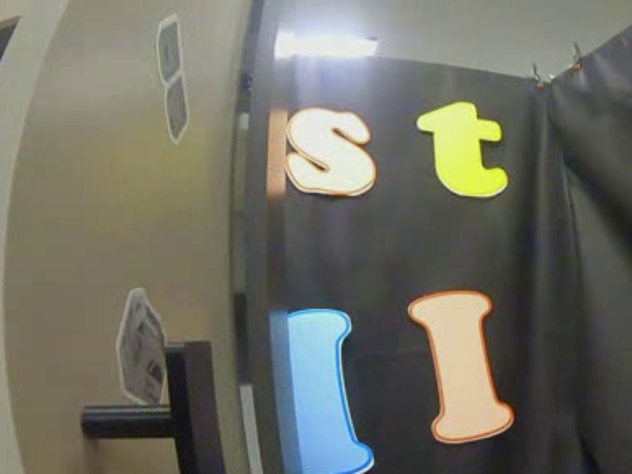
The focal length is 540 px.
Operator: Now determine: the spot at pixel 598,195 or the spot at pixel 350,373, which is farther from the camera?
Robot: the spot at pixel 598,195
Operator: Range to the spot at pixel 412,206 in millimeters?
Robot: 999 mm
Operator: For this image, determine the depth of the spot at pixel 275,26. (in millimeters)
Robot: 396 mm
